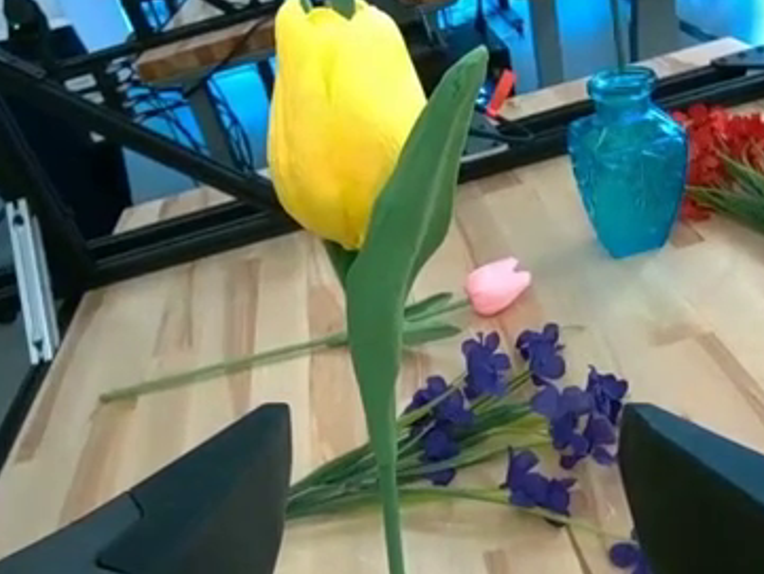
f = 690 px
Input: Is the blue vase more than 60 mm wide, edge to edge?
Output: yep
Input: Looking at this photo, what's the depth of the blue vase? I need it in mm.
Output: 462 mm
Input: Longest visible extent of the blue vase? I need it in mm.
Output: 132 mm
